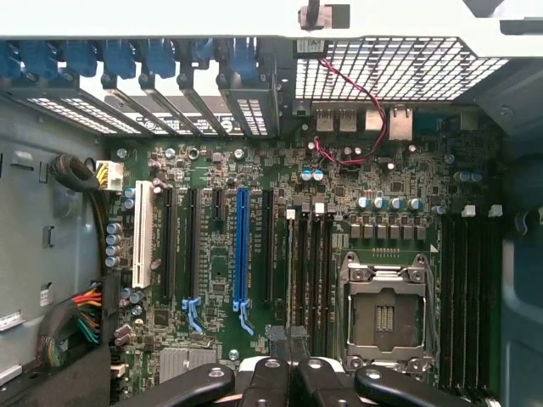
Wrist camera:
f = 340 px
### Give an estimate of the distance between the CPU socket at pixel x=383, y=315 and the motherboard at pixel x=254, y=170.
15.9 cm.

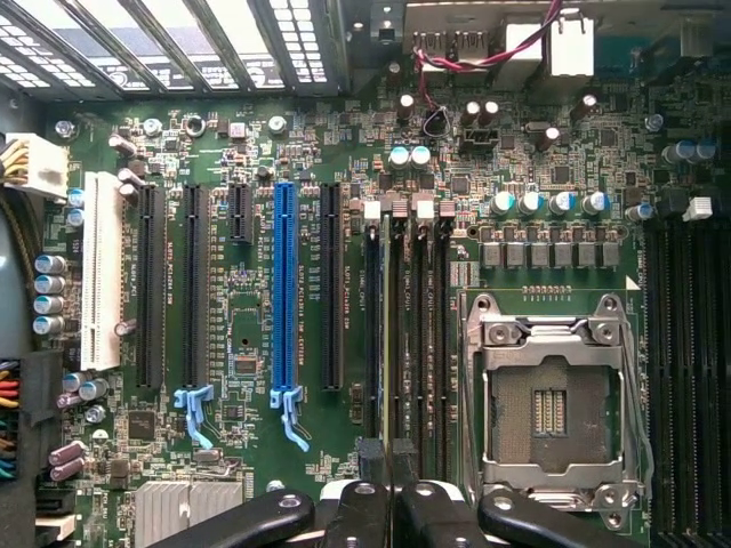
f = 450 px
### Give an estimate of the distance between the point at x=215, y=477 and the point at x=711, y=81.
29.1 cm.

